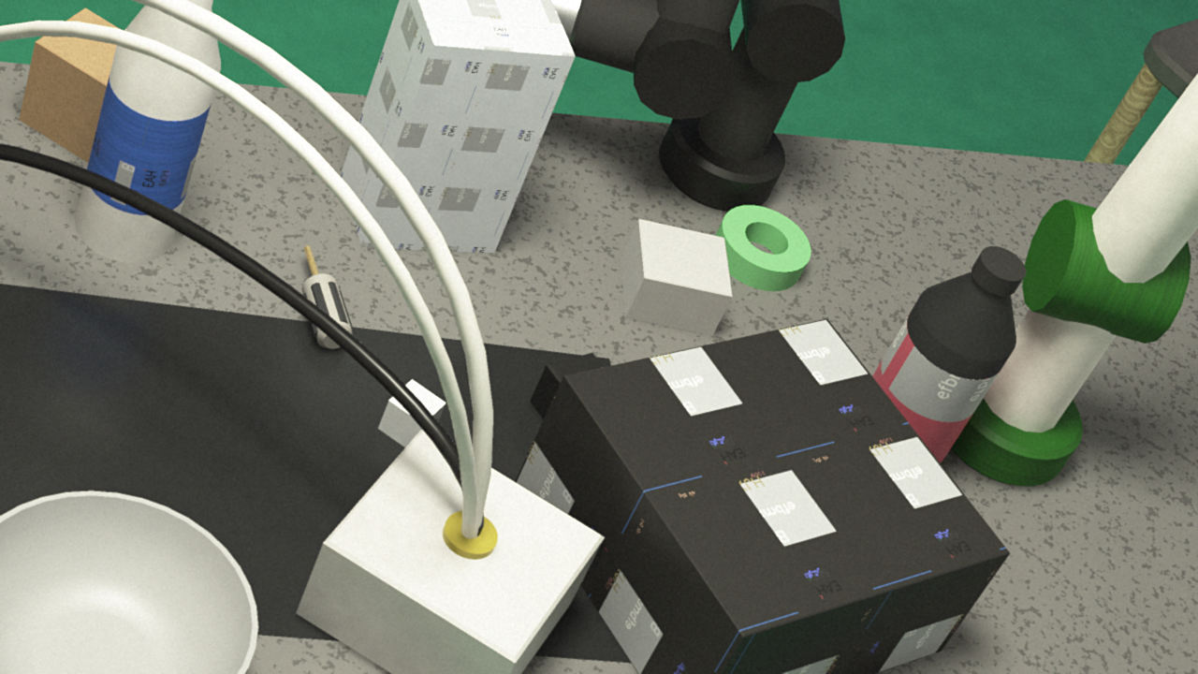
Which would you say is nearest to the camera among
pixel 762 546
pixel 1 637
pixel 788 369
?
pixel 1 637

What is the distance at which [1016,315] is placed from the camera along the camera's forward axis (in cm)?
163.8

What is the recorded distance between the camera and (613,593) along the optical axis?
1292 millimetres

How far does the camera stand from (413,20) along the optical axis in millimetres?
1382

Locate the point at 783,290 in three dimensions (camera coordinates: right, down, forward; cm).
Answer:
(12.7, -3.2, 157.0)

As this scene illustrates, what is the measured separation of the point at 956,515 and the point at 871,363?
9.53 inches

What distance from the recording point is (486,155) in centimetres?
142.9

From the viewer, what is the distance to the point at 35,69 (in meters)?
1.408

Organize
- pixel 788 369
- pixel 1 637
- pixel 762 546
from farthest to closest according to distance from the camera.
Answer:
pixel 788 369
pixel 762 546
pixel 1 637

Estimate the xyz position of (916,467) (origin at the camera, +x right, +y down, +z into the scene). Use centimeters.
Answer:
(18.6, 7.6, 133.8)

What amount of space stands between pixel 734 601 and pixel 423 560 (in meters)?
0.166

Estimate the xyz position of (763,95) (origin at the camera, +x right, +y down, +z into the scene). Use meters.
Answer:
(0.112, -0.164, 1.558)

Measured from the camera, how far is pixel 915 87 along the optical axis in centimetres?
302.8

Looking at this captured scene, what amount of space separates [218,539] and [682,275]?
0.380 m

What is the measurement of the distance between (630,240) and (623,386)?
0.770 ft

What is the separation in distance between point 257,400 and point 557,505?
0.610ft

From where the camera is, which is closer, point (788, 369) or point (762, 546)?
point (762, 546)

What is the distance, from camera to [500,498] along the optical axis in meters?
1.255

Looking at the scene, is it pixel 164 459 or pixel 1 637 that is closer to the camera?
pixel 1 637

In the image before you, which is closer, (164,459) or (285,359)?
(164,459)

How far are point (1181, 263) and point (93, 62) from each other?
0.679 meters

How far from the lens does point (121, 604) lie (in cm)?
119.6

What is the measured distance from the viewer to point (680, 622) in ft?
4.079
